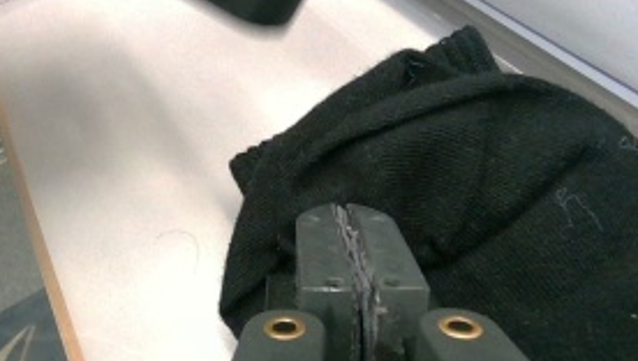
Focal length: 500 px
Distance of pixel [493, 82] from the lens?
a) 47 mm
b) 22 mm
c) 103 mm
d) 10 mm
c)
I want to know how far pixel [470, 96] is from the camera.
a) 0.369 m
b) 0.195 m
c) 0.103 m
c)
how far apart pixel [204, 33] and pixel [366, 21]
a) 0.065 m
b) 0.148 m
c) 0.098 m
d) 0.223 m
a)
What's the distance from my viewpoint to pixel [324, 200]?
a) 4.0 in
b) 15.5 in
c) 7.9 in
a)
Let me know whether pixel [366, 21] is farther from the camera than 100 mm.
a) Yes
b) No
a)
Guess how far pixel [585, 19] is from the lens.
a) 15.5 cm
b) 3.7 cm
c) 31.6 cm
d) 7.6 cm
a)
